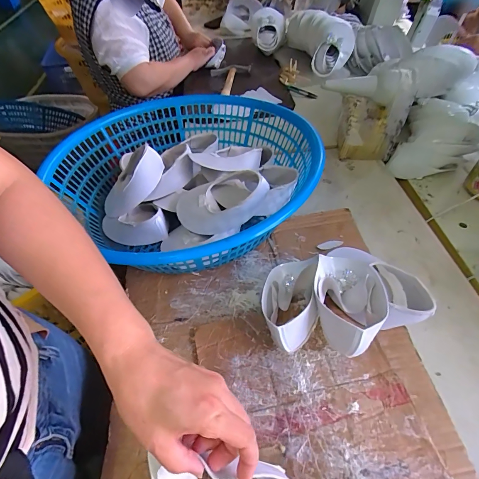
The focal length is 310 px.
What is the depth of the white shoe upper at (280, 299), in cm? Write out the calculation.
Edge pixels: (291, 261), (290, 353)
Actual size ~ 14.1 cm
Size in pixels = sqrt((291 - 290)**2 + (353 - 261)**2) = 92 px
Depth = focal length * actual size / size in pixels = 310 * 14.1 / 92 = 47.5 cm
